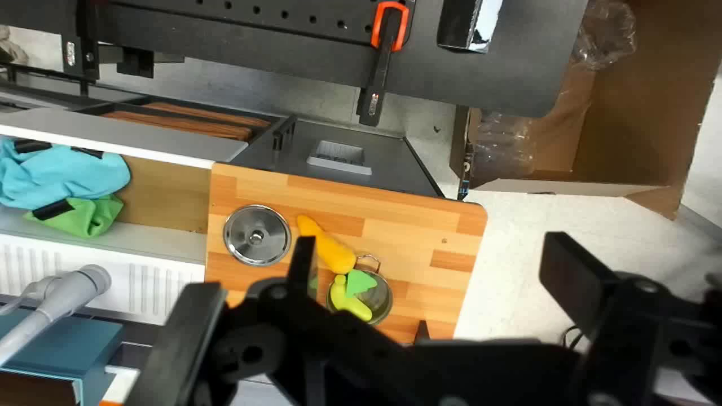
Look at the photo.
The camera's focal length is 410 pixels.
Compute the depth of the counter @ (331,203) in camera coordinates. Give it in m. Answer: approximately 0.585m
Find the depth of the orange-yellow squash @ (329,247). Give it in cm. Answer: approximately 56.2cm
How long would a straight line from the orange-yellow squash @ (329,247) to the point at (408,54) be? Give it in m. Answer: approximately 0.272m
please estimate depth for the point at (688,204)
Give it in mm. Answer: approximately 1202mm
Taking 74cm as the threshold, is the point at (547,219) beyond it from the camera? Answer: yes
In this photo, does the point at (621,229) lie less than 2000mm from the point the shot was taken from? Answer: yes
